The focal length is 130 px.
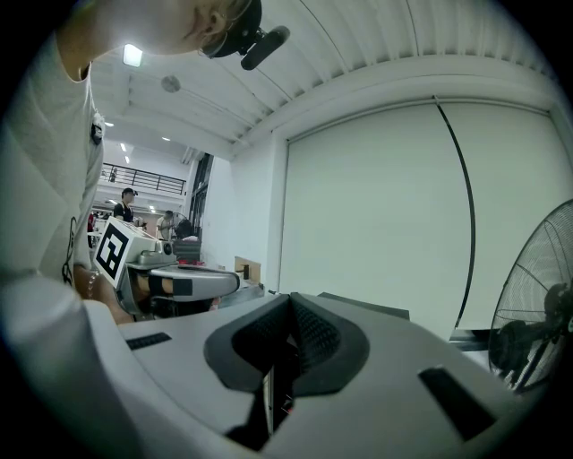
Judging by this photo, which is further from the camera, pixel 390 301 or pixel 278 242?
pixel 278 242

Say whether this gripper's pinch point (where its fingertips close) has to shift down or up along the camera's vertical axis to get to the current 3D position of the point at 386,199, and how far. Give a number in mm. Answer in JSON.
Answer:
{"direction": "up", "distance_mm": 276}

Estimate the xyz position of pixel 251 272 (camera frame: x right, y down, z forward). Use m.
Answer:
(-0.451, 0.545, 1.579)

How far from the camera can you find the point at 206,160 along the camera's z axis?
199.22 inches

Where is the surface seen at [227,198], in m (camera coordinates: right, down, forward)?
(-1.037, -0.498, 2.193)

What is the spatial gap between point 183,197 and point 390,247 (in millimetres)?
8177

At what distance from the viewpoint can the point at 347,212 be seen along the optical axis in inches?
44.38

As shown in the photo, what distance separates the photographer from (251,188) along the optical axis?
175.0 cm

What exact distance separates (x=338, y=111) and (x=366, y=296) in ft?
5.890

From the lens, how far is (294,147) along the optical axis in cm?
160.3

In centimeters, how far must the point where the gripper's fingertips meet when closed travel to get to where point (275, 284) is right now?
151.1

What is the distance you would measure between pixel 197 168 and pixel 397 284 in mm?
8138

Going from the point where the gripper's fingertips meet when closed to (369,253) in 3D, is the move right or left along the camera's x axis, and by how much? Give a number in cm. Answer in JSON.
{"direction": "right", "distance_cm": 66.0}

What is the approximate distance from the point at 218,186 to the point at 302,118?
2045 millimetres

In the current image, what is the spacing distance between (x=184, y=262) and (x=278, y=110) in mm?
2708

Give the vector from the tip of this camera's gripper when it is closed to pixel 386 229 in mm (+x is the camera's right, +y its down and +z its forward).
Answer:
(768, -34, 809)

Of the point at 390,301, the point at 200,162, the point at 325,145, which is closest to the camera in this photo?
the point at 390,301

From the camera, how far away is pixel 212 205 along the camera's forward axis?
8.672 ft

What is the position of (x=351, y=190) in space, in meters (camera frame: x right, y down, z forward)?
(0.564, -0.330, 1.120)

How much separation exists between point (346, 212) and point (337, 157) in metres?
0.580

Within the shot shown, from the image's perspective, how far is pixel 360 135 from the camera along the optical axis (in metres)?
1.076

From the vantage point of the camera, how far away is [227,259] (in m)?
1.983

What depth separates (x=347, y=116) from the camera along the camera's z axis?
1.127m

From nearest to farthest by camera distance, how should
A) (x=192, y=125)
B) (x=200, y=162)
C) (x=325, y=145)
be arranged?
(x=325, y=145)
(x=192, y=125)
(x=200, y=162)

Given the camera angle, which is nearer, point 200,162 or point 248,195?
point 248,195

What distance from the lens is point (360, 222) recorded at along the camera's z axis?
1.053 m

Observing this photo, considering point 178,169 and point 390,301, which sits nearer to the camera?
point 390,301
